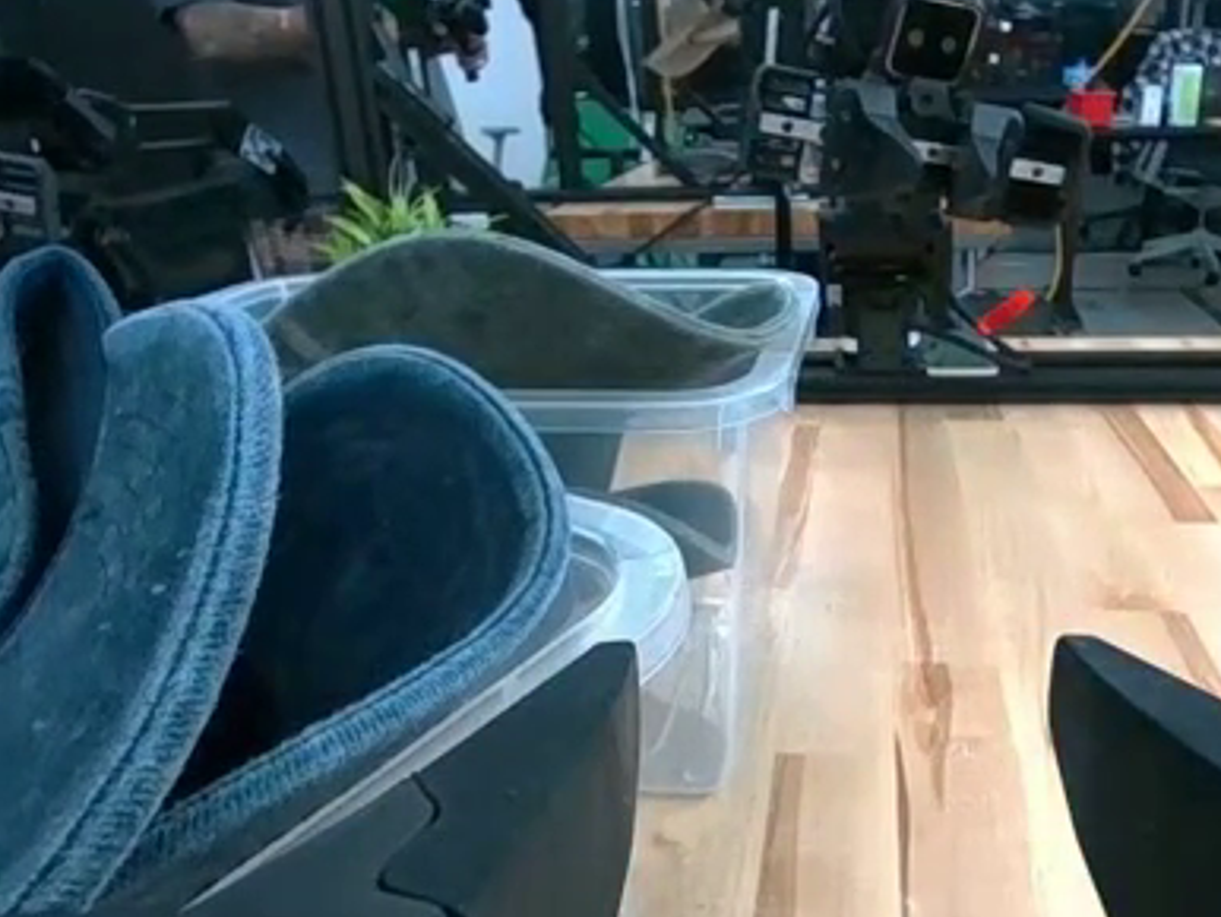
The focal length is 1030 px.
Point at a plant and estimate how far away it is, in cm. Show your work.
Location: (355, 219)
Endpoints: (331, 227), (436, 193)
Span in the image = sqrt((436 - 331)**2 + (227 - 193)**2) = 110 px
Physical span ~ 7.6 cm
Distance = focal length * physical span / span in the image = 1030 * 7.6 / 110 = 71.2 cm
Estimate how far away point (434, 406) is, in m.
0.199
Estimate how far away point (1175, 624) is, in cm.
45.7
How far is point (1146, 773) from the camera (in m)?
0.085
